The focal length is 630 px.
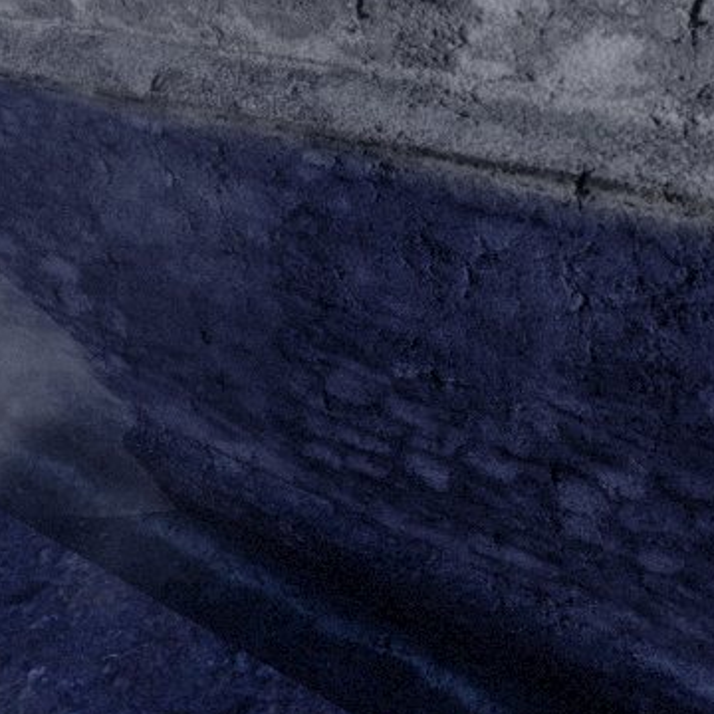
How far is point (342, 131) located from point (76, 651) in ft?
8.88

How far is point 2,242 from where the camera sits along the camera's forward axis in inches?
132

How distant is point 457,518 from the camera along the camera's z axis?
110 inches

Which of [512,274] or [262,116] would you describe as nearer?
[512,274]

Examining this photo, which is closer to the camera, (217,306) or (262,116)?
(262,116)

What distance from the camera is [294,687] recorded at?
3.06 m

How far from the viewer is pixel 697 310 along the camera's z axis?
1724 millimetres

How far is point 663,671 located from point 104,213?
3.02 m

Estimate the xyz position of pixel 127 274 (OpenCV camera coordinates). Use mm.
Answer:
(-1044, -393, 2952)

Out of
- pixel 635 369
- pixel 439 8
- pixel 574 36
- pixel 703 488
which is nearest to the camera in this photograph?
pixel 574 36

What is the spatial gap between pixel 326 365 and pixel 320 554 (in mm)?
1149

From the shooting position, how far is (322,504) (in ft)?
10.6

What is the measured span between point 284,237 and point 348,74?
2.05ft

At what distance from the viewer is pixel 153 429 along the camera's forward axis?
364cm

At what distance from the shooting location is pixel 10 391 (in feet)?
13.2

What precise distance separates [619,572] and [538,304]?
1.21 meters

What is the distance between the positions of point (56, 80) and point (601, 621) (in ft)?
10.4

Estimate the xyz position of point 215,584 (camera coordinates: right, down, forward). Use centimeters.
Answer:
(-71, 114, 343)

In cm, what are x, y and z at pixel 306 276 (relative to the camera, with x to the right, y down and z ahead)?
(-19, -32, 240)

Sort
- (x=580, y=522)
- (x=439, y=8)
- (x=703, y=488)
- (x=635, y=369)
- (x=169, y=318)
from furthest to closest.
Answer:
(x=169, y=318), (x=580, y=522), (x=703, y=488), (x=635, y=369), (x=439, y=8)

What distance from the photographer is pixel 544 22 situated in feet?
5.51

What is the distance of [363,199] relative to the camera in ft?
6.83

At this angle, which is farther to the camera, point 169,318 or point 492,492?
point 169,318
